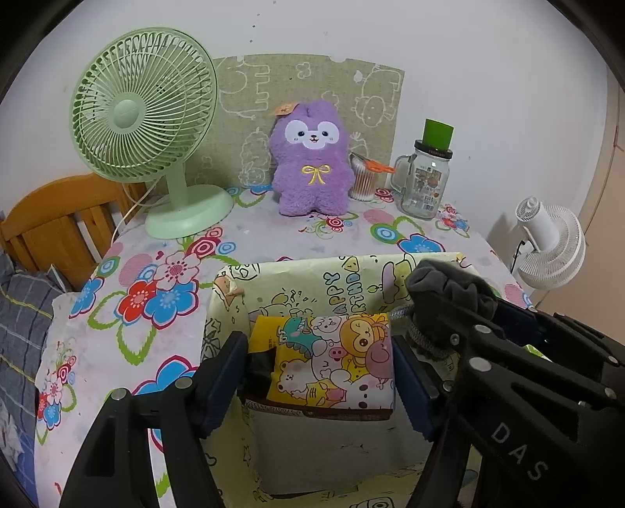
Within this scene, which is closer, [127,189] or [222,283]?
[222,283]

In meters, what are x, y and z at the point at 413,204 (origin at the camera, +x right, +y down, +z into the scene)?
(0.182, -0.125, 0.403)

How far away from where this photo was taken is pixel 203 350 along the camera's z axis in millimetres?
104

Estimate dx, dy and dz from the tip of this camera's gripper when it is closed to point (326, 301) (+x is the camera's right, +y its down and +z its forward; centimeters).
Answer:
(0.9, -1.3, 4.6)

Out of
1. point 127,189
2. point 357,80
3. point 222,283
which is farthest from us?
point 127,189

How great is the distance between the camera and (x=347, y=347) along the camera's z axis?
0.103 metres

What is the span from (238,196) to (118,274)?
0.270 m

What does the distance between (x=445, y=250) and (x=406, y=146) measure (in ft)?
0.877

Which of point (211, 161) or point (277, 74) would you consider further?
point (211, 161)

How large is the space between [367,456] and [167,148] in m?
0.377

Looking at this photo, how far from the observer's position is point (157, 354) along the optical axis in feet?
0.638

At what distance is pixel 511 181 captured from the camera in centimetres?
51.7

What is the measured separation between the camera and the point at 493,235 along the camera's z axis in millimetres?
656

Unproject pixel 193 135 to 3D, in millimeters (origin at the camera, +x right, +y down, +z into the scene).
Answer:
(-152, -172, 236)

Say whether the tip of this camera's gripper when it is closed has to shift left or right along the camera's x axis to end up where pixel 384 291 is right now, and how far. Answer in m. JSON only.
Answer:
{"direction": "right", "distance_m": 0.054}

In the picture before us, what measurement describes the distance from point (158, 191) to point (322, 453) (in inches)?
21.98

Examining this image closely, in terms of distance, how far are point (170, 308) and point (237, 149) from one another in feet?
1.133

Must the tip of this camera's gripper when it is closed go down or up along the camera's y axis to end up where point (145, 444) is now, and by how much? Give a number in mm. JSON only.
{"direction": "down", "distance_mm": 26}

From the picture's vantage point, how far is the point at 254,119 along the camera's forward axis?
15.26 inches

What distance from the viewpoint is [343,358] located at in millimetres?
100

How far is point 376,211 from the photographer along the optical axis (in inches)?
16.64

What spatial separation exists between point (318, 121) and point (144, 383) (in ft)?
1.455

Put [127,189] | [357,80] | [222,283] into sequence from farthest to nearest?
[127,189]
[357,80]
[222,283]

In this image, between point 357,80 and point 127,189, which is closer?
point 357,80

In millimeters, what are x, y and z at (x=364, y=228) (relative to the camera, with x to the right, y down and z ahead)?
(79, -71, 375)

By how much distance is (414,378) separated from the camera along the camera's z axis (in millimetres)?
79

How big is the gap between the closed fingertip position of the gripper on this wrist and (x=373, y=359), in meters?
0.042
